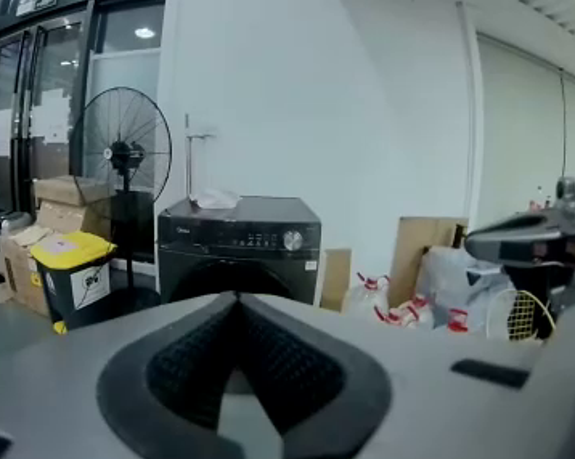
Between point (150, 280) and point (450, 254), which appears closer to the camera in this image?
point (450, 254)

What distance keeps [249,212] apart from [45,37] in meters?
2.944

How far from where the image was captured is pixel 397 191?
1660 millimetres

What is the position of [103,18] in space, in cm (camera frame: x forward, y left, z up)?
(130.2, 169.0, 196.9)

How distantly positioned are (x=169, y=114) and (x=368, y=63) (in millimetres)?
1400

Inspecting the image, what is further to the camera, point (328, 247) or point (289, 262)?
point (328, 247)

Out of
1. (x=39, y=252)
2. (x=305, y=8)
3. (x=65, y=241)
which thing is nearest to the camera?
(x=39, y=252)

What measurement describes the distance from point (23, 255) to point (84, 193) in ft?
1.905

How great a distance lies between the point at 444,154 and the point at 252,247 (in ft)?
5.240

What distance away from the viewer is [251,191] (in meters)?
1.557

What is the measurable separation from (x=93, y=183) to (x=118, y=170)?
1.587 feet

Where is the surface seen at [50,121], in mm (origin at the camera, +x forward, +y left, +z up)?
(1460, 2237, 943)

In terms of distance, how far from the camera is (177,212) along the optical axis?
0.849 metres

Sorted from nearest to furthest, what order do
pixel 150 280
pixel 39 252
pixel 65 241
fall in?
1. pixel 39 252
2. pixel 65 241
3. pixel 150 280

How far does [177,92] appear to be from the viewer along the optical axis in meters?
1.307

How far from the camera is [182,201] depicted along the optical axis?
101.9 centimetres

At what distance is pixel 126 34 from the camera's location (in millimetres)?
1408

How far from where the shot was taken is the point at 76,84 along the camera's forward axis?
53.65 inches

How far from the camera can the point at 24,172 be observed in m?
1.536

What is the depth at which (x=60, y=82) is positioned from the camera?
4.504ft

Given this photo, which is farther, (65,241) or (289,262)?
(65,241)

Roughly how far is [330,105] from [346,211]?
0.709 m

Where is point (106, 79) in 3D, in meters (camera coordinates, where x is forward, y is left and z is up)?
(1.469, 1.563, 1.281)
